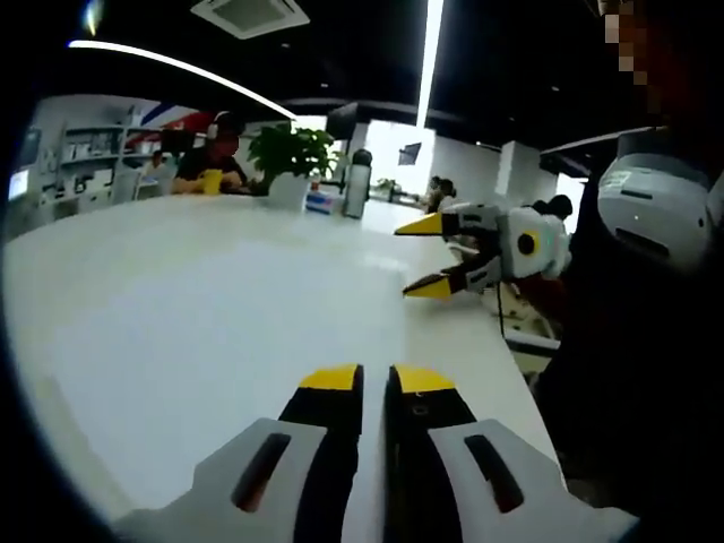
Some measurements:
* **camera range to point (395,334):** 20 centimeters
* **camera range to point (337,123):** 204 centimeters
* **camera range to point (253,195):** 102 centimeters
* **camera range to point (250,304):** 19 centimeters
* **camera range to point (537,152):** 379 centimeters
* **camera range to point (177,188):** 81 centimeters
